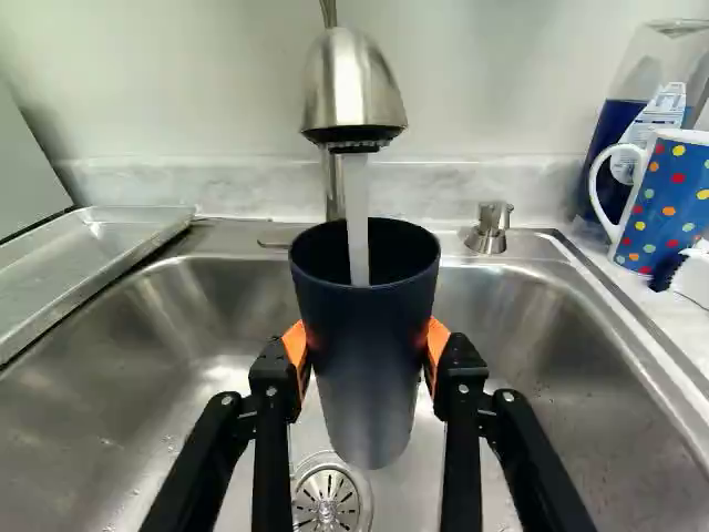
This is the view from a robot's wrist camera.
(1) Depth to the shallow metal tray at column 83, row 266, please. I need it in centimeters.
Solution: approx. 42.8 centimeters
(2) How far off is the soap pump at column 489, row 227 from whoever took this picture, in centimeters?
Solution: approx. 33.6 centimeters
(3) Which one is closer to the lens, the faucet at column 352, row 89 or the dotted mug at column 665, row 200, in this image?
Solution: the faucet
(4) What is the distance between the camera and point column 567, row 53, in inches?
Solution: approx. 12.7 inches
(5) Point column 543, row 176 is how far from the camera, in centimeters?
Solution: approx. 38.2 centimeters
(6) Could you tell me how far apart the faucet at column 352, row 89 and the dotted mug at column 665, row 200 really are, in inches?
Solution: approx. 13.4 inches
